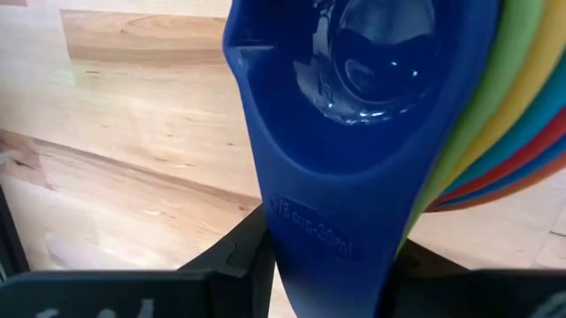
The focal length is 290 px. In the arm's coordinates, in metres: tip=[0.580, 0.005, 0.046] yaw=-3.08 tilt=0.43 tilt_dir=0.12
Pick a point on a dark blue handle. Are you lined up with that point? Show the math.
Dark blue handle: at (325, 225)
Going straight down, the gripper lands at: (308, 208)
Error right in the image ~ 0.015 m
Error up in the image ~ 0.018 m, ignoring height (the point only appears below the landing spot because of the viewpoint)
Image right, in the arm's axes = (cos(yaw), sin(yaw)) = (cos(-3.08), sin(-3.08)) = (-0.998, -0.062)
Image up, in the arm's axes = (-sin(yaw), cos(yaw)) = (0.062, -0.998)
Move = error right * image right + error up * image up = 0.015 * (-0.998, -0.062) + 0.018 * (0.062, -0.998) = (-0.014, -0.019) m
Goal = tip + move = (0.580, 0.005) + (-0.014, -0.019) = (0.566, -0.014) m
Length of the move = sqrt((-0.014)**2 + (-0.019)**2) = 0.024 m
Lined up (within 0.02 m)? 0.024 >= 0.02, so no
